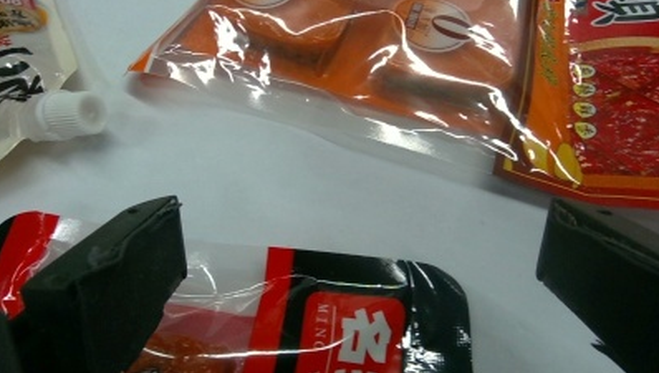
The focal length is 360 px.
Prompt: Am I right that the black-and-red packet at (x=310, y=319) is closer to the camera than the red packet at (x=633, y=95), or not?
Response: Yes

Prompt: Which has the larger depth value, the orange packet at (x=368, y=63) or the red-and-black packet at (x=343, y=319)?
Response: The orange packet

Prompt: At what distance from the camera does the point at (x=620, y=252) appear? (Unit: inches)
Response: ~2.6 in

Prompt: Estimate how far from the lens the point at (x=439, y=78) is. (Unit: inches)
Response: ~6.0 in

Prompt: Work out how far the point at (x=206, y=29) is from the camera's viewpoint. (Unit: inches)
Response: ~6.7 in

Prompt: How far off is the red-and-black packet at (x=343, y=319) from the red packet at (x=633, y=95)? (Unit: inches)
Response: ~5.9 in

